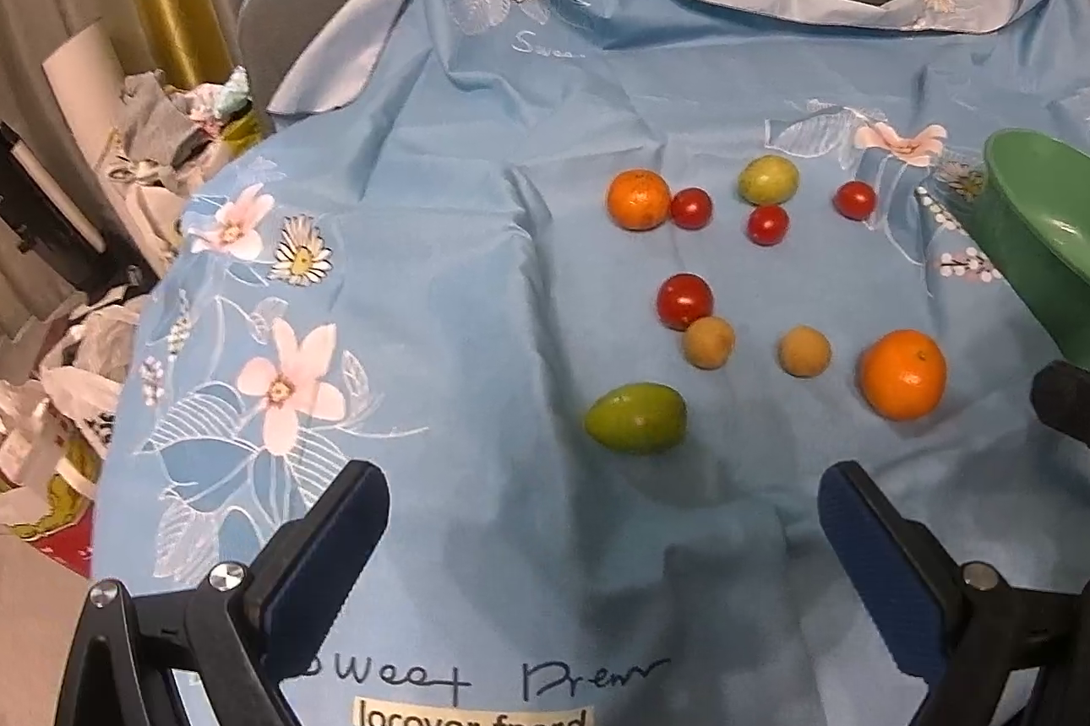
- Report the point-to-point distance between the green fruit at (x=639, y=416) and the blue flowered cloth at (x=582, y=652). Measure in millimetres.
- 102 millimeters
- need width of the green fruit at (x=639, y=416)
Measure in millimetres.
- 30 millimeters
- Longest side of the green fruit at (x=639, y=416) — how long (millimetres)?
- 45 millimeters
